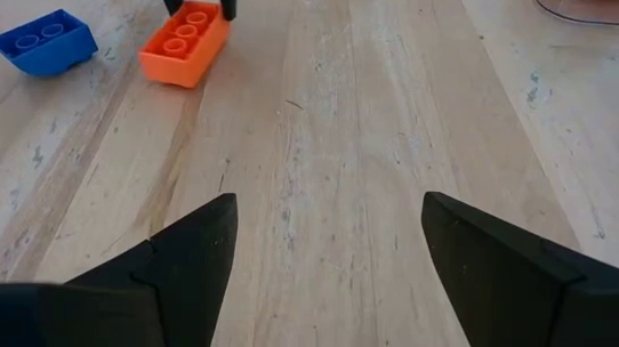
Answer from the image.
The lateral offset of the blue brick seen at column 41, row 41 from the gripper fingertips is 16 cm to the left.
In the pointing direction, the distance still to close between the jaws and the blue brick seen at column 41, row 41 is 13 cm.
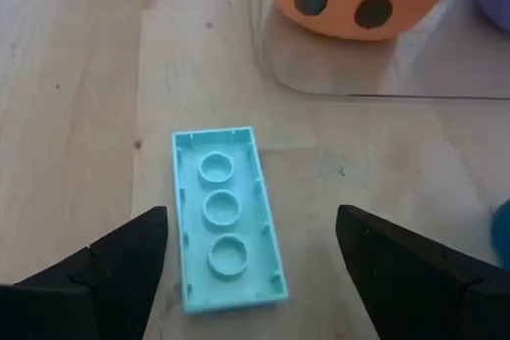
The lateral offset of the orange dotted die seen at column 352, row 3 from the gripper fingertips is 5 cm to the right.
In the pointing direction, the distance still to close between the jaws and the orange dotted die seen at column 352, row 3 is 7 cm.
